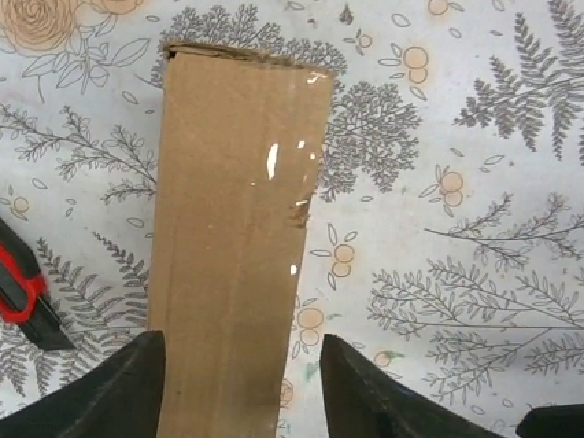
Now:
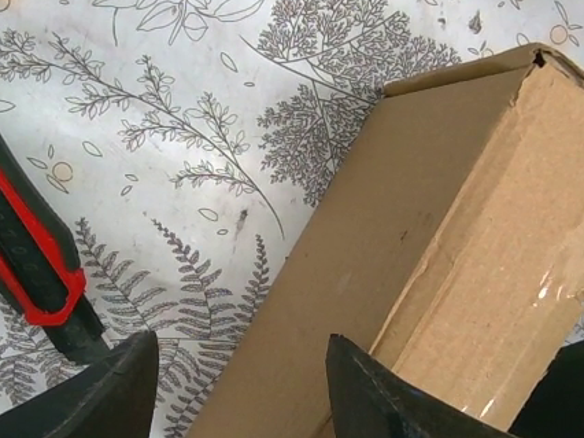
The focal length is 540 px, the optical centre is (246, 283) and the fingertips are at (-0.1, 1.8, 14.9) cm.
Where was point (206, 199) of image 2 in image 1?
[131, 210]
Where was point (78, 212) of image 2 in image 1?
[37, 233]
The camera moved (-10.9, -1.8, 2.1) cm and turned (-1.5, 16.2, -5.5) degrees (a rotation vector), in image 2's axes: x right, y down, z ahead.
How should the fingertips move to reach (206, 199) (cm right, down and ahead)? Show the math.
Same point in image 1: (131, 210)
Lens distortion: small
Without the rotation = (131, 210) rotated by (1.5, -16.2, 5.5) degrees = (-35, 167)
Disparity in x = -35 − 206 = -241 px
Pixels from centre = -35 − 246 = -281 px
Depth = (focal length × move right − pixels from centre × move ahead) ÷ disparity = (540 × (-10.9) − (-281) × 2.1) ÷ (-241) = (-5886 − (-590.1)) ÷ (-241) = -5295.9 ÷ (-241) = 22.0 cm
Right of the camera = (x − centre x) × depth ÷ focal length = (206 − 246) × 22.0 ÷ 540 = -1.6 cm
Down from the camera = (y − centre y) × depth ÷ focal length = (199 − 283) × 22.0 ÷ 540 = -3.4 cm
From the fingertips = (right, down, depth) − fingertips = (-1.6, -3.4, 22.0) − (-0.1, 1.8, 14.9) = (-1.5, -5.2, 7.1) cm
Between the fingers? no
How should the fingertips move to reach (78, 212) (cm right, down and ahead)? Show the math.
Same point in image 1: (37, 233)
Lens distortion: small
Without the rotation = (37, 233) rotated by (1.5, -16.2, 5.5) degrees = (-159, 177)
Disparity in x = -159 − 78 = -237 px
Pixels from centre = -159 − 246 = -405 px
Depth = (focal length × move right − pixels from centre × move ahead) ÷ disparity = (540 × (-10.9) − (-405) × 2.1) ÷ (-237) = (-5886 − (-850.5)) ÷ (-237) = -5035.5 ÷ (-237) = 21.2 cm
Right of the camera = (x − centre x) × depth ÷ focal length = (78 − 246) × 21.2 ÷ 540 = -6.6 cm
Down from the camera = (y − centre y) × depth ÷ focal length = (212 − 283) × 21.2 ÷ 540 = -2.8 cm
From the fingertips = (right, down, depth) − fingertips = (-6.6, -2.8, 21.2) − (-0.1, 1.8, 14.9) = (-6.5, -4.6, 6.3) cm
Between the fingers? no
